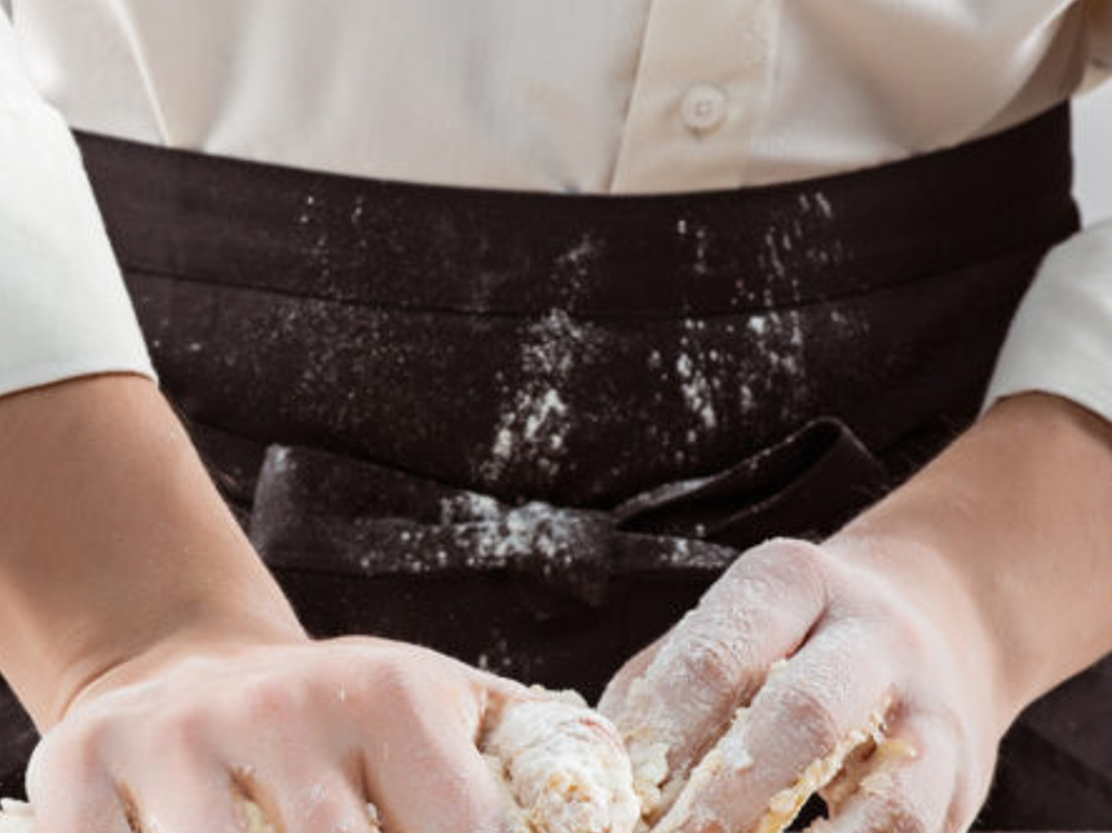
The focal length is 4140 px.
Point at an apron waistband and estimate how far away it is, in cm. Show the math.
Position in the image: (586, 237)
Edges: (116, 237), (1073, 222)
Size in the image = √((1073 − 116)² + (237 − 222)²) = 957 px
Physical size ≈ 26.0 cm
Distance = focal length × physical size / size in the image = 4140 × 26.0 / 957 = 112.5 cm
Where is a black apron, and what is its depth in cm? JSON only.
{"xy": [510, 435], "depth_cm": 111.7}
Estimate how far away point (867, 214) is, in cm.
114.1
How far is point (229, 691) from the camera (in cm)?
90.2
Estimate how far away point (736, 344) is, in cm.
112.7
